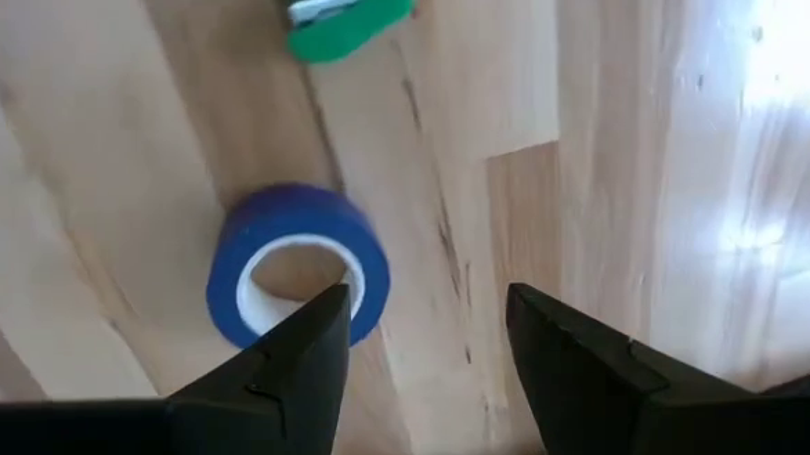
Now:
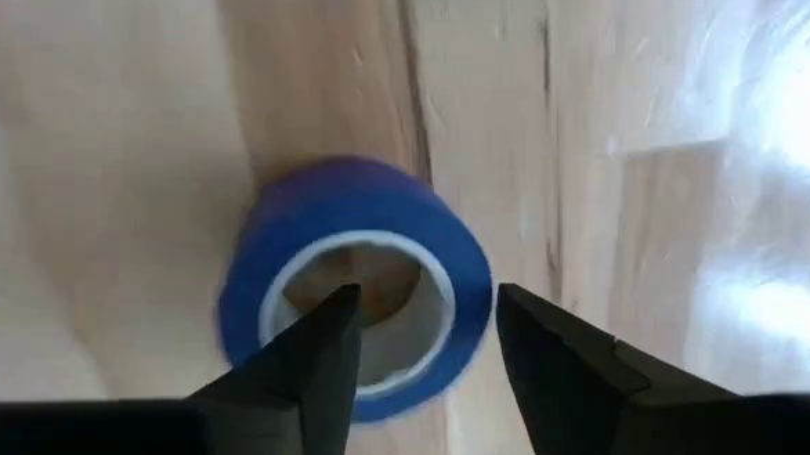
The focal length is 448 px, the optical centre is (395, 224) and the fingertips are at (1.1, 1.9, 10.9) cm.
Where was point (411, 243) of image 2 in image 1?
[331, 240]
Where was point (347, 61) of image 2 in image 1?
[273, 119]
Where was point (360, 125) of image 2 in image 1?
[288, 160]
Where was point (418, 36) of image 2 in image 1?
[319, 98]
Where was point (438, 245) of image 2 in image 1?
[349, 240]
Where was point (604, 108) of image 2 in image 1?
[463, 130]
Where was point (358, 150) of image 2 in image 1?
[291, 177]
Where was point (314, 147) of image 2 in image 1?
[260, 178]
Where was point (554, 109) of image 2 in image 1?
[426, 135]
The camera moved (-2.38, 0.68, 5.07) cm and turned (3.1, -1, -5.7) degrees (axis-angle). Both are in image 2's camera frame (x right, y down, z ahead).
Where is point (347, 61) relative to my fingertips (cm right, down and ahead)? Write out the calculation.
Same point in image 1: (273, 119)
Lens distortion: small
Corrected for the turn = (273, 119) rotated by (-3.1, 1, 5.7) degrees = (292, 134)
Parallax in y = 134 − 61 = 73 px
Pixels from centre = 134 − 224 = -90 px
Depth = (focal length × move down − pixels from centre × move ahead) / parallax = (448 × 0.68 − (-90) × 5.07) / 73 = (304.64 − (-456.3)) / 73 = 760.94 / 73 = 10.4 cm
Right of the camera = (x − centre x) × depth / focal length = (347 − 395) × 10.4 / 448 = -1.1 cm
Down from the camera = (y − centre y) × depth / focal length = (61 − 224) × 10.4 / 448 = -3.8 cm
Offset = (right, down, depth) − fingertips = (-1.1, -3.8, 10.4) − (1.1, 1.9, 10.9) = (-2.2, -5.7, -0.5) cm
If I closed now, would that point be between the fingertips? no
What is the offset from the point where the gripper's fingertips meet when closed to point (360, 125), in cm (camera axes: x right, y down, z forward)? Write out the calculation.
Same point in image 1: (288, 160)
Lens distortion: small
Corrected for the turn = (288, 160) rotated by (-3.1, 1, 5.7) degrees = (303, 175)
Parallax in x = 303 − 360 = -57 px
Pixels from centre = 303 − 395 = -92 px
Depth = (focal length × move right − pixels from centre × move ahead) / parallax = (448 × (-2.38) − (-92) × 5.07) / (-57) = (-1066.24 − (-466.44)) / (-57) = -599.8 / (-57) = 10.5 cm
Right of the camera = (x − centre x) × depth / focal length = (360 − 395) × 10.5 / 448 = -0.8 cm
Down from the camera = (y − centre y) × depth / focal length = (125 − 224) × 10.5 / 448 = -2.3 cm
Offset = (right, down, depth) − fingertips = (-0.8, -2.3, 10.5) − (1.1, 1.9, 10.9) = (-1.9, -4.2, -0.4) cm
If I closed now, would that point be between the fingertips? no
